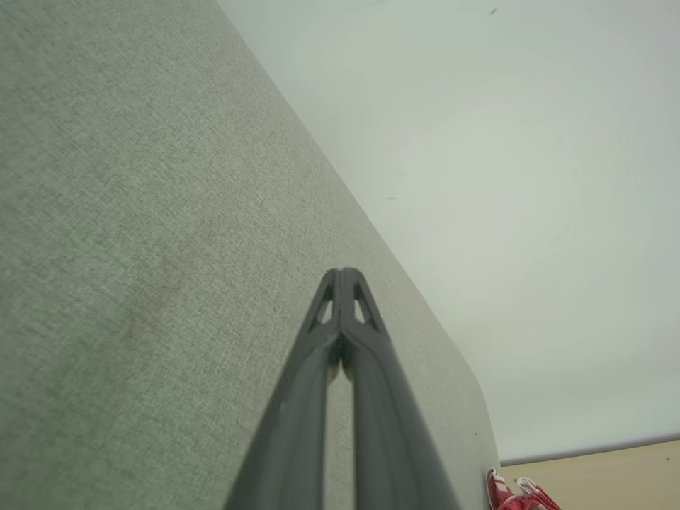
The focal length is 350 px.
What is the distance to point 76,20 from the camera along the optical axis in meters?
0.154

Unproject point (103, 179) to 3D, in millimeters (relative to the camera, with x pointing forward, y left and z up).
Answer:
(141, 99, 32)

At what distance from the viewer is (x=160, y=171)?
0.552 ft

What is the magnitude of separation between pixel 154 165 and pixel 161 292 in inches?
2.55

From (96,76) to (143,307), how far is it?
0.372 feet

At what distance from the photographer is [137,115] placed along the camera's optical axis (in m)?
0.168

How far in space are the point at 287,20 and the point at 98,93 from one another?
1.175ft

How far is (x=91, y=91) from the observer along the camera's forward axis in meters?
0.151

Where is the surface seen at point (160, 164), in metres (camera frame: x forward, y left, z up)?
(0.170, 0.090, 0.045)

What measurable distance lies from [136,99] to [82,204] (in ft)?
0.238

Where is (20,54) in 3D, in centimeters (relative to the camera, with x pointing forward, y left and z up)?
(12.7, 12.7, 8.0)

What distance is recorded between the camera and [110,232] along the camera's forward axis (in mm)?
137

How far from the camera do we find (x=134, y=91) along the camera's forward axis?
6.74 inches

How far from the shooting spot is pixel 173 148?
182 mm

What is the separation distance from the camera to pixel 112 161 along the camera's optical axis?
14.7 cm

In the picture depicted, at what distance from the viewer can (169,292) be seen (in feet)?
0.496
